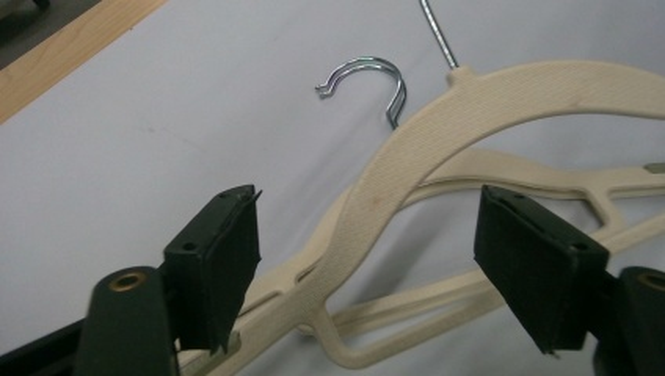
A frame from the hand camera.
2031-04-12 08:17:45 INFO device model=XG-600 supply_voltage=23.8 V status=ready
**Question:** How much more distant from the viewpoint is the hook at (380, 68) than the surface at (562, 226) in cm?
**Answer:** 14.6cm

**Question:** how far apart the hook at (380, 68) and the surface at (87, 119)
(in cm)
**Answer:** 20.2cm

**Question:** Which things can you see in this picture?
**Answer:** I can see cream clothes hangers with metal hooks, two black gripper fingers, a pale surface and a light wooden edge.

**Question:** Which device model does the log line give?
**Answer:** XG-600

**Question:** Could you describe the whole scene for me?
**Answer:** Cream-coloured clothes hangers with shiny metal hooks lie overlapping on a pale, plain surface. Two dark gripper fingers reach in from the lower left and lower right. A light wooden edge crosses the top left corner.

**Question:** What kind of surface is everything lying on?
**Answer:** A plain, pale greyish-white surface

